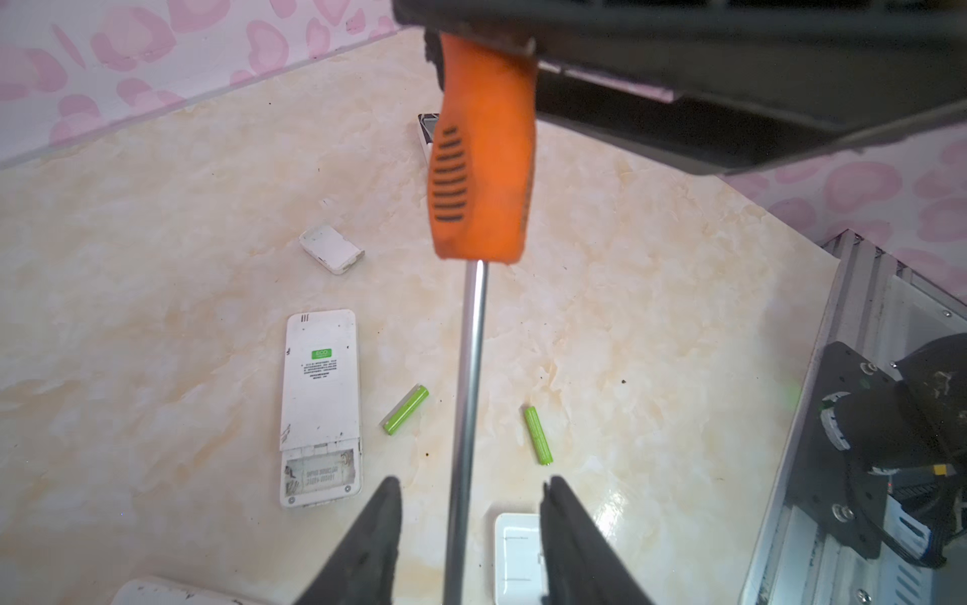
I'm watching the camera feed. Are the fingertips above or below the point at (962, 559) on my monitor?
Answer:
Above.
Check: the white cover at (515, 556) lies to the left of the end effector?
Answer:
No.
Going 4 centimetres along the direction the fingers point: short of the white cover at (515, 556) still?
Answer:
Yes.
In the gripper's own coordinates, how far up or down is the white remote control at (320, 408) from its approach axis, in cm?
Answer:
9.4 centimetres down.
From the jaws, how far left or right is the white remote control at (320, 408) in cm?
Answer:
11.1 centimetres left.
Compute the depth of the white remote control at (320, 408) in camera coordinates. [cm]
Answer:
About 25.5 centimetres.
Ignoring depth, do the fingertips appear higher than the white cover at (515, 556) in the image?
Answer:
Yes.
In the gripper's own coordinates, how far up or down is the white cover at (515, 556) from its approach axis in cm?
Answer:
17.4 centimetres down.
